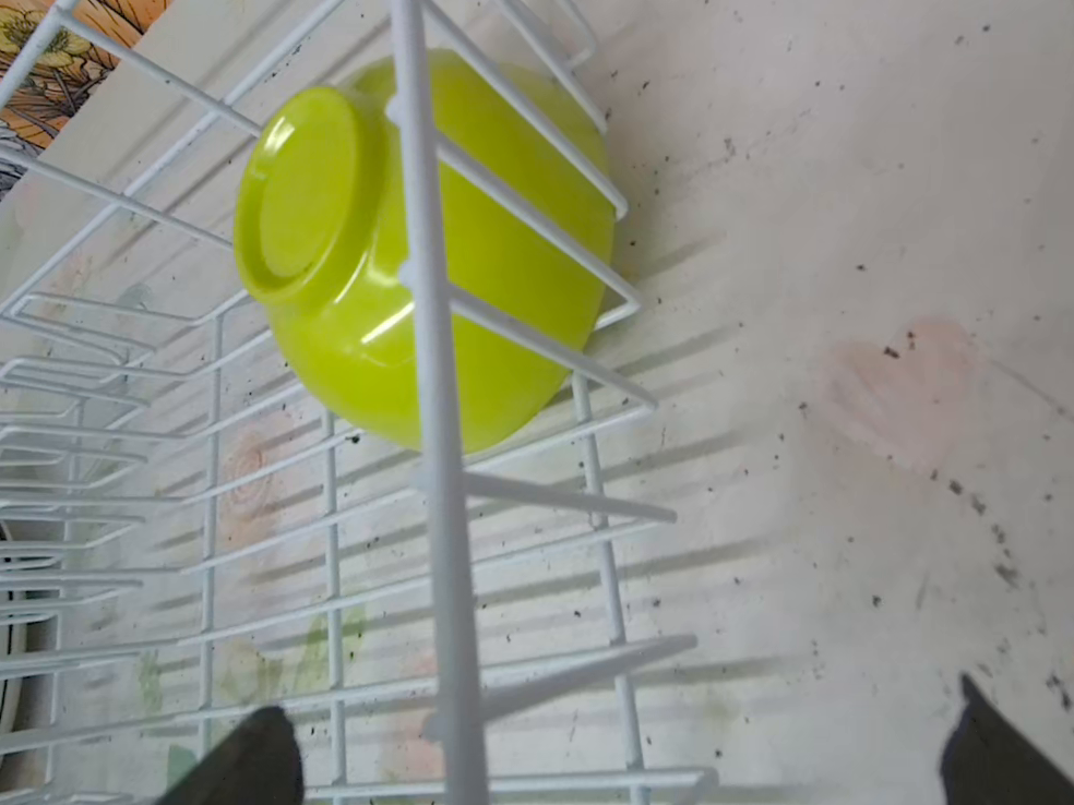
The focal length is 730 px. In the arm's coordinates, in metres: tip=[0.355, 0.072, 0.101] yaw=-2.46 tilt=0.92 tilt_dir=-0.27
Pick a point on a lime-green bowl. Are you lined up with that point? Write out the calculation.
Lime-green bowl: pixel (323, 211)
Going straight down, the gripper lands at: (610, 749)
Gap right in the picture ≈ -0.089 m
Gap up in the picture ≈ 0.093 m
Picture right, in the arm's axes = (cos(yaw), sin(yaw)) = (cos(-2.46), sin(-2.46)) = (-0.777, -0.630)
Picture up, in the arm's axes = (-sin(yaw), cos(yaw)) = (0.630, -0.777)
Move = gap right × picture right + gap up × picture up = -0.089 × (-0.777, -0.630) + 0.093 × (0.630, -0.777) = (0.128, -0.016) m
Goal = tip + move = (0.355, 0.072) + (0.128, -0.016) = (0.483, 0.056) m
Length of the move = √(0.128² + (-0.016)²) = 0.129 m
Lined up (within 0.02 m)? 0.129 ≥ 0.02, so no
